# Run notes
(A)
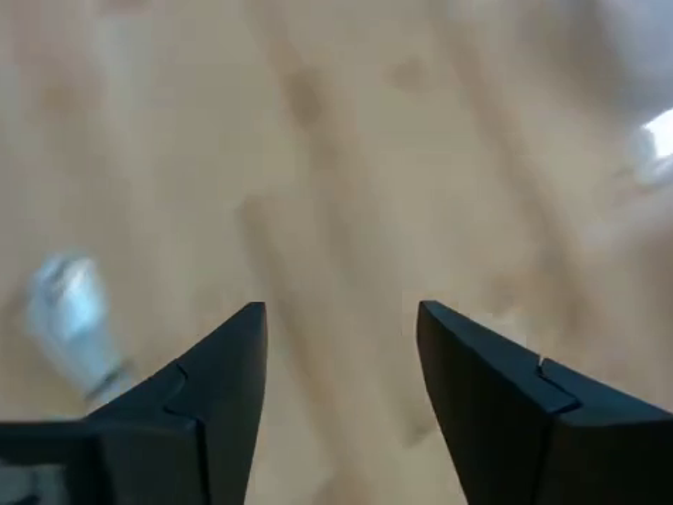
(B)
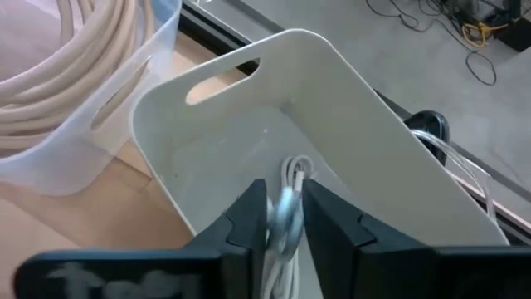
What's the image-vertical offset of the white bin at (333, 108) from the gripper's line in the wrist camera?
1.2 centimetres up.
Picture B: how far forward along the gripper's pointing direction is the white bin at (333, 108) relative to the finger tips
About 10.9 centimetres.
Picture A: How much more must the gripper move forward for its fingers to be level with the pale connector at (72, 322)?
About 9.5 centimetres.
